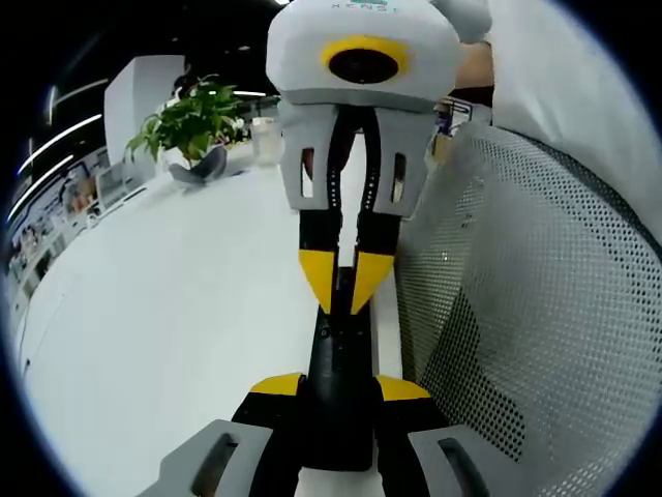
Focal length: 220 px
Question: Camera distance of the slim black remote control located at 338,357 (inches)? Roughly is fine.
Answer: 5 inches

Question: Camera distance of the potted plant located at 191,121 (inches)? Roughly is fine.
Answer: 14 inches

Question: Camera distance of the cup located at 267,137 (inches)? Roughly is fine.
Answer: 18 inches

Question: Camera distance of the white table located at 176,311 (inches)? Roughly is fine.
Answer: 6 inches

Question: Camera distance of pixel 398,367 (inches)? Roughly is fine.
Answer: 5 inches

